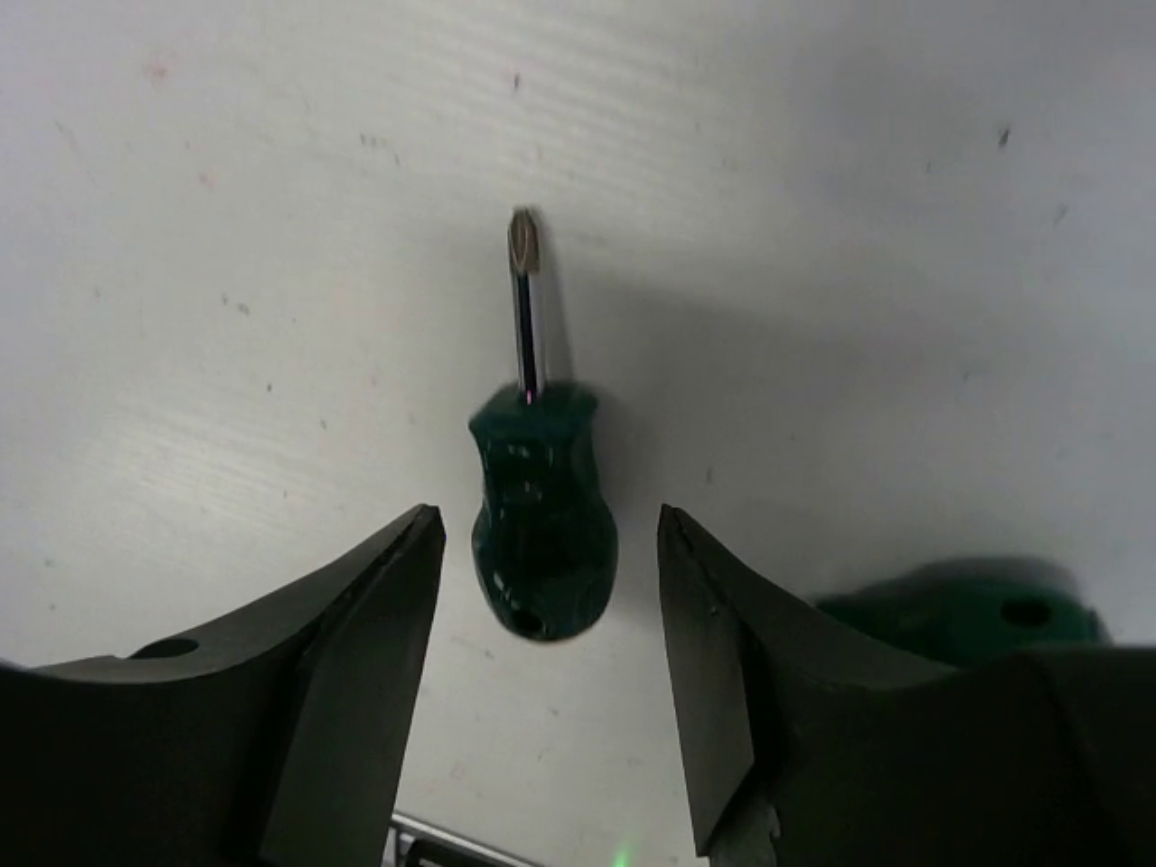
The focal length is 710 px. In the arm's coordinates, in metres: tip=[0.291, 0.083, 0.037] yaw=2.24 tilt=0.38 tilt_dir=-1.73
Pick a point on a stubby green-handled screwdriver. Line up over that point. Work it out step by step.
Stubby green-handled screwdriver: pixel (544, 528)
Where the gripper would land: (551, 517)
Error right in the image ≈ -0.001 m
Error up in the image ≈ -0.003 m
Image right, in the arm's axes = (cos(yaw), sin(yaw)) = (cos(2.24), sin(2.24)) = (-0.620, 0.784)
Image up, in the arm's axes = (-sin(yaw), cos(yaw)) = (-0.784, -0.620)
Move = error right × image right + error up × image up = -0.001 × (-0.620, 0.784) + (-0.003) × (-0.784, -0.620) = (0.003, 0.001) m
Target = tip + move = (0.291, 0.083) + (0.003, 0.001) = (0.294, 0.084) m
Length of the move = √(0.003² + 0.001²) = 0.003 m
Already lined up (within 0.02 m)? 0.003 < 0.02, so yes
